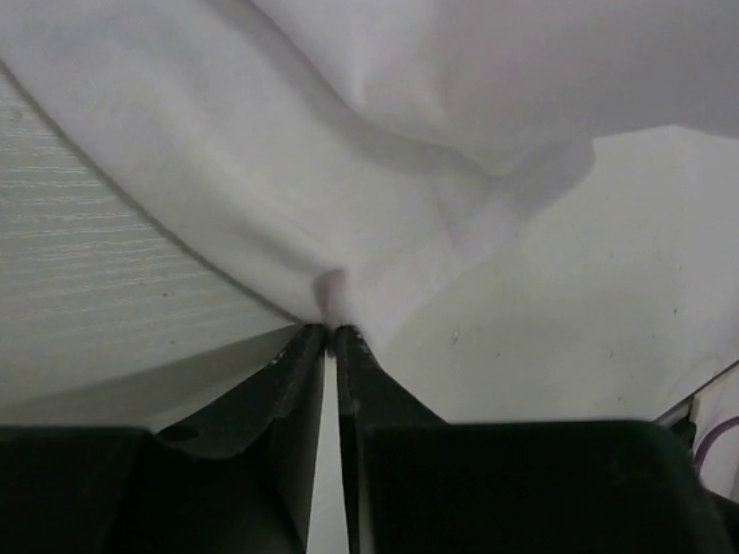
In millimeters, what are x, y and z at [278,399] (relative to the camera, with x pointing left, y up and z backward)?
(16, -21, -90)

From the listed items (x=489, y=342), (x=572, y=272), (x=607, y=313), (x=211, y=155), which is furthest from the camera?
(x=607, y=313)

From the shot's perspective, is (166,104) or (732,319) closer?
(166,104)

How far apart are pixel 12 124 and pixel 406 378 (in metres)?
0.141

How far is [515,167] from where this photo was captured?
204 millimetres

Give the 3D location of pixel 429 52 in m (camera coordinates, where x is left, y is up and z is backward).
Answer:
(-0.018, 0.069, -0.160)

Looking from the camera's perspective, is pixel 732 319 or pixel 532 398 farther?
pixel 732 319

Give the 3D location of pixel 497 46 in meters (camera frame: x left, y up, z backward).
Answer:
(-0.043, 0.078, -0.178)

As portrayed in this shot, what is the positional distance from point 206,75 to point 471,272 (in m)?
0.120

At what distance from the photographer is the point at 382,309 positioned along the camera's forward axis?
17.0 cm

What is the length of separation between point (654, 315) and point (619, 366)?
0.047 m

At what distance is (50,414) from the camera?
11.0 centimetres

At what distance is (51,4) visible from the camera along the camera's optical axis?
0.307ft

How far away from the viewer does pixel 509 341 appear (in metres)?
0.231

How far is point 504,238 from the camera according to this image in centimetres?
20.8

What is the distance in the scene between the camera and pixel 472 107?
17.5 centimetres

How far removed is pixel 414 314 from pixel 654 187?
0.195m

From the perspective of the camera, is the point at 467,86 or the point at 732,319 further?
the point at 732,319

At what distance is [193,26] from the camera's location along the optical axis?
0.369 ft

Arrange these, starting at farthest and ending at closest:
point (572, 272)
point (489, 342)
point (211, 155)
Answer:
point (572, 272) > point (489, 342) > point (211, 155)

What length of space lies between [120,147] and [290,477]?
7.6 centimetres

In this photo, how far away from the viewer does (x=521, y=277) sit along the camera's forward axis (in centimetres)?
22.6

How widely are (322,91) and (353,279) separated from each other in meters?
0.054
